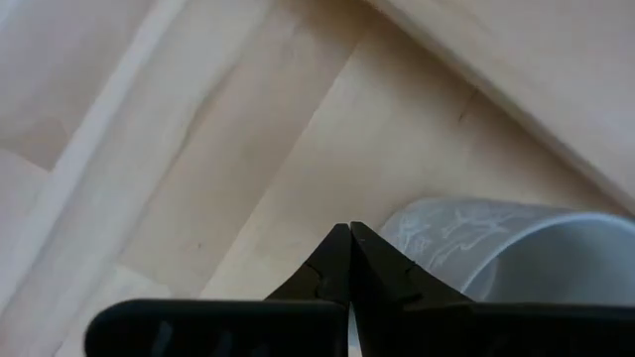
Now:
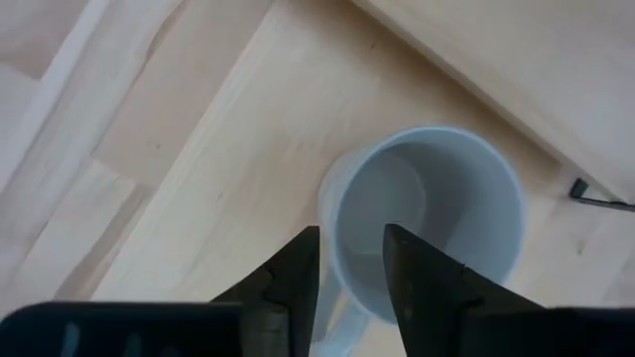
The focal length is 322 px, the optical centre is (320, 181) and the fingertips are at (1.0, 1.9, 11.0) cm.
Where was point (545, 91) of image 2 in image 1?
out of view
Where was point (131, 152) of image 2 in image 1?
[165, 254]
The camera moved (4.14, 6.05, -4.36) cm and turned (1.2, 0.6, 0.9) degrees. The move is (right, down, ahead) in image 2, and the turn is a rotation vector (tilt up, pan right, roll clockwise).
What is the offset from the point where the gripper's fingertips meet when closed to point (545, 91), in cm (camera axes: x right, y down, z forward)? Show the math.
In image 1: out of view, so can't triangulate
Estimated depth ≈ 21.5 cm
Right of the camera ≈ 15.2 cm
Down from the camera ≈ -6.1 cm
From the fingertips = (right, down, depth) - fingertips = (15.2, -6.1, 21.5) - (1.0, 1.9, 11.0) = (14.2, -8.0, 10.5) cm
Between the fingers? no
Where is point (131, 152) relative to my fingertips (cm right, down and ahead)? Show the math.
In image 1: (165, 254)
Lens distortion: small
With the camera's turn undone = (165, 254) rotated by (-1.2, -0.6, -0.9) degrees = (161, 264)
Shift in y = 264 - 152 = 112 px
Pixels from centre = 264 - 181 = 83 px
Depth = (focal length * move down - pixels from centre * move ahead) / shift = (322 * 6.05 - 83 * (-4.36)) / 112 = (1948.1 - (-361.88)) / 112 = 2309.98 / 112 = 20.6 cm
Right of the camera = (x - centre x) * depth / focal length = (131 - 320) * 20.6 / 322 = -12.1 cm
Down from the camera = (y - centre y) * depth / focal length = (152 - 181) * 20.6 / 322 = -1.9 cm
From the fingertips = (right, down, depth) - fingertips = (-12.1, -1.9, 20.6) - (1.0, 1.9, 11.0) = (-13.1, -3.8, 9.6) cm
Between the fingers? no
